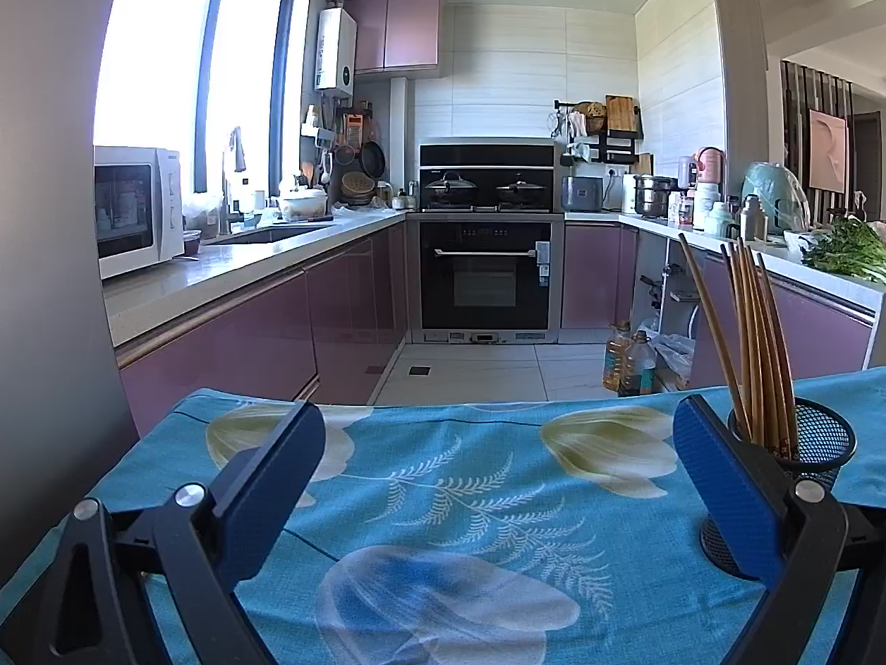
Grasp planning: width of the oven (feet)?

2.8 feet

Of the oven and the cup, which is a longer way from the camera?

The oven

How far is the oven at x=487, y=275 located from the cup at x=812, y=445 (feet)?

7.6 feet

